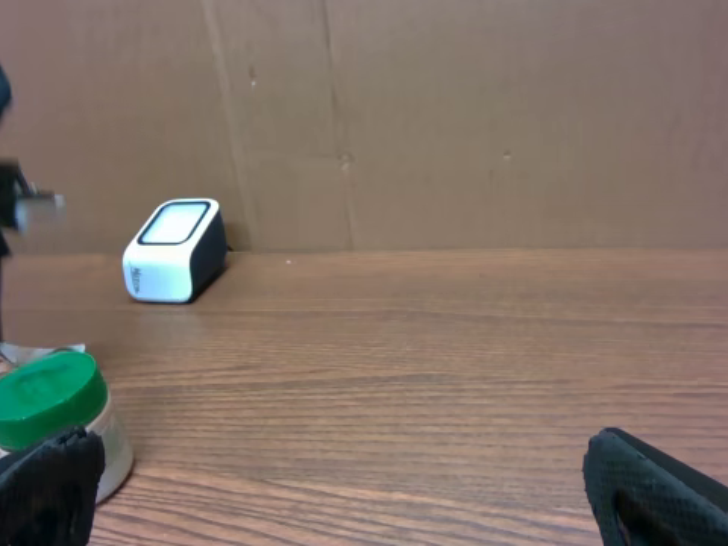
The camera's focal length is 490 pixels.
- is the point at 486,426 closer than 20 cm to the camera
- Nope.
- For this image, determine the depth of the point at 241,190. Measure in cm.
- Approx. 65.7 cm.
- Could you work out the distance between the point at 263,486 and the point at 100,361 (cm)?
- Approx. 24.9 cm.
